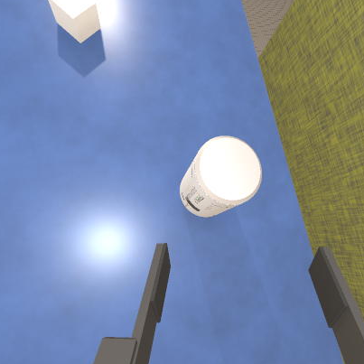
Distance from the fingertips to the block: 357 millimetres.
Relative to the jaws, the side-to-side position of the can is 12 millimetres to the left.
